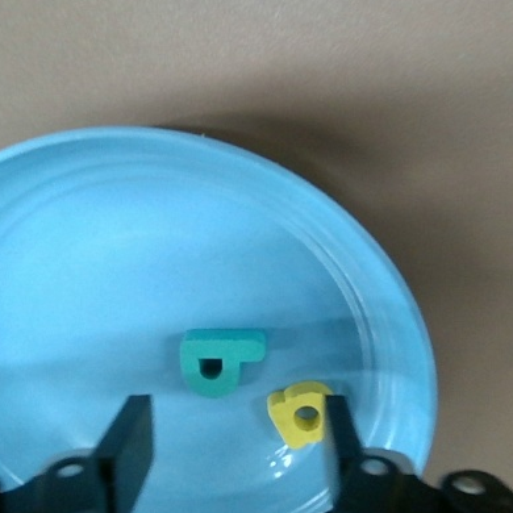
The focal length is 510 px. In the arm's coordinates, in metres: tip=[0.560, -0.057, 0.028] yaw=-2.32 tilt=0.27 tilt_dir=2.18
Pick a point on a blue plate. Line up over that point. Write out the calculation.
Blue plate: pixel (3, 290)
Spot straight below the gripper: (243, 378)
Offset right in the picture ≈ -0.086 m
Offset up in the picture ≈ 0.032 m
Picture right, in the arm's axes = (cos(yaw), sin(yaw)) = (cos(-2.32), sin(-2.32)) = (-0.681, -0.732)
Picture up, in the arm's axes = (-sin(yaw), cos(yaw)) = (0.732, -0.681)
Move = offset right × picture right + offset up × picture up = -0.086 × (-0.681, -0.732) + 0.032 × (0.732, -0.681) = (0.082, 0.041) m
New position = tip + move = (0.560, -0.057) + (0.082, 0.041) = (0.642, -0.016) m
Length of the move = √(0.082² + 0.041²) = 0.092 m
Lined up before moving (within 0.02 m)? 0.092 ≥ 0.02, so no
